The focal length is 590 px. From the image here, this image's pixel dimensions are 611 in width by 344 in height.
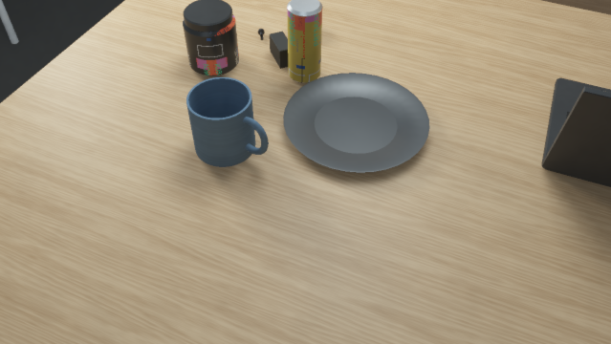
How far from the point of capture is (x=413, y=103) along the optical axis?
89.4 centimetres

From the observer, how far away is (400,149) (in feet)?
2.726

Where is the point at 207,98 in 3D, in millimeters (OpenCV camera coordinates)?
(-140, -104, 830)

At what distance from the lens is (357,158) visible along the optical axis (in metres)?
0.823

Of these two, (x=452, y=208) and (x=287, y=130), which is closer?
(x=452, y=208)

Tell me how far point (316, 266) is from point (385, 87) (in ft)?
1.123

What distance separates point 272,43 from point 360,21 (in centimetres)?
19.4

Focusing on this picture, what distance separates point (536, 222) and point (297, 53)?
422 mm

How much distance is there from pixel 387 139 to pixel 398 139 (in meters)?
0.016

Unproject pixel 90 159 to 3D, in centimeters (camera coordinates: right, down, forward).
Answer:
(-30.5, -1.8, 83.2)

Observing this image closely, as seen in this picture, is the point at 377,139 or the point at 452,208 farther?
the point at 377,139

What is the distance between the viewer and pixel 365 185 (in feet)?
2.626

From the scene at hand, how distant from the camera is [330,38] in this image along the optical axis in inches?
40.56

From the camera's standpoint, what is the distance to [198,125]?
77.4cm

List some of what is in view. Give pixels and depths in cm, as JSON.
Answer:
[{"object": "block", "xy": [279, 48], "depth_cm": 94.9}, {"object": "can", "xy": [304, 38], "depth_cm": 87.7}, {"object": "plate", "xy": [356, 122], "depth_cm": 87.9}]

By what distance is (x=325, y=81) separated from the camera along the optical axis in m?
0.928

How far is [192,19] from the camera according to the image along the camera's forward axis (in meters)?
0.890

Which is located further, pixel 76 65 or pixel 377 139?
pixel 76 65
